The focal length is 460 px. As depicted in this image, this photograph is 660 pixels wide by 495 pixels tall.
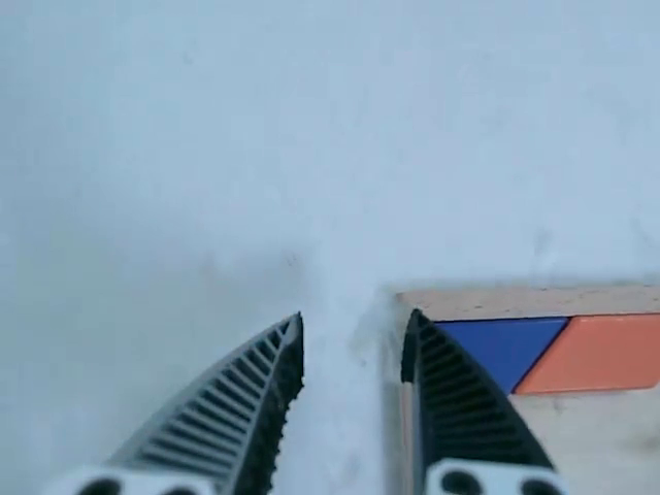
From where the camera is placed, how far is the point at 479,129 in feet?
0.58

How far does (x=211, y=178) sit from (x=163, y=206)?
0.067ft

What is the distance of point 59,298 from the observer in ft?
0.55

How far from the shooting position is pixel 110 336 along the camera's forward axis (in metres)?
0.17

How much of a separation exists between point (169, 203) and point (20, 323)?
0.07 m

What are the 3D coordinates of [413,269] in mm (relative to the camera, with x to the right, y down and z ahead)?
(30, 7, 170)

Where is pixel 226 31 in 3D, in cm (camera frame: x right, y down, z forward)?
(-4.0, -8.4, 17.9)

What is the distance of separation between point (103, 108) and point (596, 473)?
0.22m

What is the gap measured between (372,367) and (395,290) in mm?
29

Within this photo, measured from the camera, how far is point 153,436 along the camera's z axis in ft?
0.28

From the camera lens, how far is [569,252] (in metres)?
0.17

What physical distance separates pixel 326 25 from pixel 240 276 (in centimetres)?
10.2

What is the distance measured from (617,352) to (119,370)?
175 millimetres

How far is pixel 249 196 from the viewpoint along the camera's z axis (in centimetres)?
17.3

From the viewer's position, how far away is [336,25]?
7.08 inches

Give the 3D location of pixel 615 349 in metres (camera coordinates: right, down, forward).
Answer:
(0.099, 0.034, 0.163)

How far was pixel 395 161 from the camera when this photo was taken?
17.5 centimetres

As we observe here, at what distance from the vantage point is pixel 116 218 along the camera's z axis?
0.17 metres
